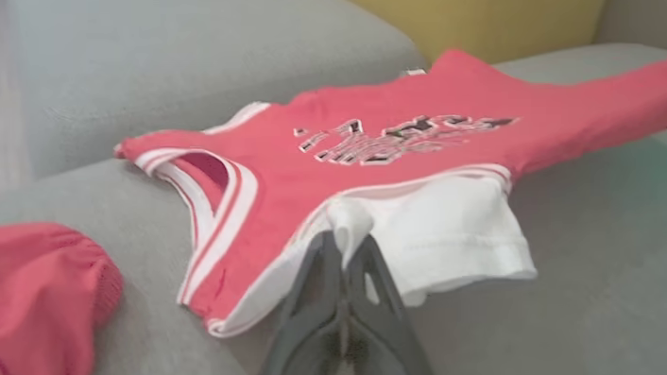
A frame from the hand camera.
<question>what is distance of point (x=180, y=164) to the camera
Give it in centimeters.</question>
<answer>33.9 centimeters.</answer>
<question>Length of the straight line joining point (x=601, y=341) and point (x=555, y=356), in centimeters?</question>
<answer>3.2 centimeters.</answer>
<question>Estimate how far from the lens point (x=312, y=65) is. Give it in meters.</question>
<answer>0.629 meters.</answer>
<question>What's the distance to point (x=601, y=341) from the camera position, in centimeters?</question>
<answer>24.5 centimeters.</answer>
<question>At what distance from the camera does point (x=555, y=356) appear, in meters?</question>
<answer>0.236 meters.</answer>
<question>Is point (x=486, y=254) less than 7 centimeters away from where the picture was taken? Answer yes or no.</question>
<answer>No.</answer>
